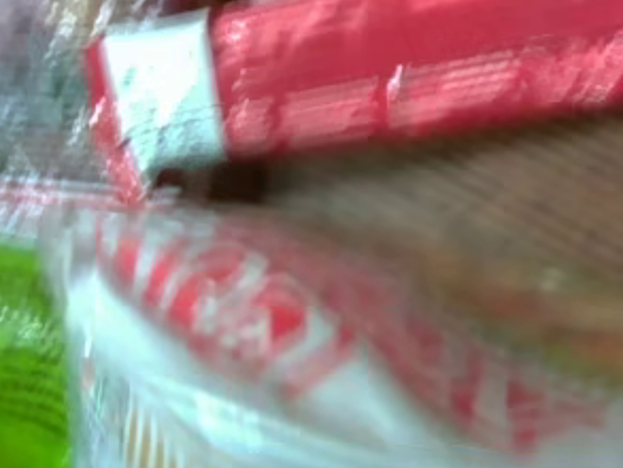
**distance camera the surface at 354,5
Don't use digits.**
one hundred twenty-eight millimetres

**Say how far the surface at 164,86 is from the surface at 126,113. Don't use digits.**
eleven millimetres

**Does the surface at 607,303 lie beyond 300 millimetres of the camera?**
nope

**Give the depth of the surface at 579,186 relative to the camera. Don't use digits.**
one hundred thirty millimetres

